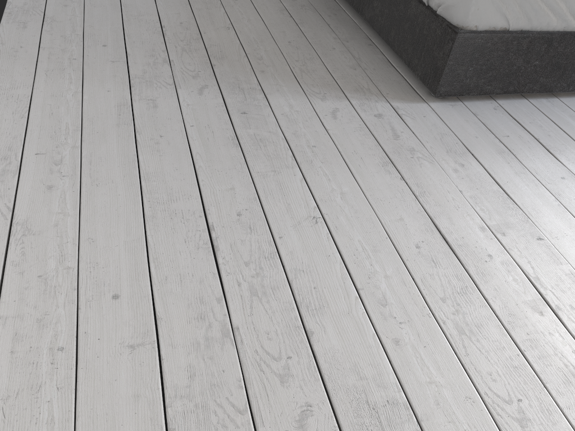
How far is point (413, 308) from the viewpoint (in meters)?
1.30

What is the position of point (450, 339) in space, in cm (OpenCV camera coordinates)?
(41, 31, 125)

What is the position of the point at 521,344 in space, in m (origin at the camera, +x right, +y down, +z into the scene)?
(0.59, 0.33, 1.26)

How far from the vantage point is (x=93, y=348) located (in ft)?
3.64

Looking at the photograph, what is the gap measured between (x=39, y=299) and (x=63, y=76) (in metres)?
1.09

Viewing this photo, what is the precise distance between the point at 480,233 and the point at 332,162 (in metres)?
0.54

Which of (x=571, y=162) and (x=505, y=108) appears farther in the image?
(x=505, y=108)

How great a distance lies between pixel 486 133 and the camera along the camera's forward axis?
2017mm

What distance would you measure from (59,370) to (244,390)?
40cm

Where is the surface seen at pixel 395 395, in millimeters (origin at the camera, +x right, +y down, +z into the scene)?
(241, 408, 1117)

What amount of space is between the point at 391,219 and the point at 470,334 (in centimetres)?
43

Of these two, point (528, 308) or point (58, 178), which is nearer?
point (528, 308)

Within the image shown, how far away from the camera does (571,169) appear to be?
1899 millimetres

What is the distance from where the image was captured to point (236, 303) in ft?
4.09

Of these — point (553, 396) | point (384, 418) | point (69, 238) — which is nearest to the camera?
point (384, 418)

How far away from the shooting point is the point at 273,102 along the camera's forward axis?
198cm

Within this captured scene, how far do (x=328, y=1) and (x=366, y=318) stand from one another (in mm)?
2239

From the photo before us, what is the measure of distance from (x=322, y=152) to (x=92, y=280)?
2.95 ft

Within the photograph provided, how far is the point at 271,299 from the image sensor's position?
1268 mm

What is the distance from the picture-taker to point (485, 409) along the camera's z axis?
44.0 inches

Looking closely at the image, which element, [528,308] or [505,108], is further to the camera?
[505,108]

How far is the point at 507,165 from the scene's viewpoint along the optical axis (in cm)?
186

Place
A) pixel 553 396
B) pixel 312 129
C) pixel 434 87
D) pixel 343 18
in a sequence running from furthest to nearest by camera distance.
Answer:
pixel 343 18 → pixel 434 87 → pixel 312 129 → pixel 553 396
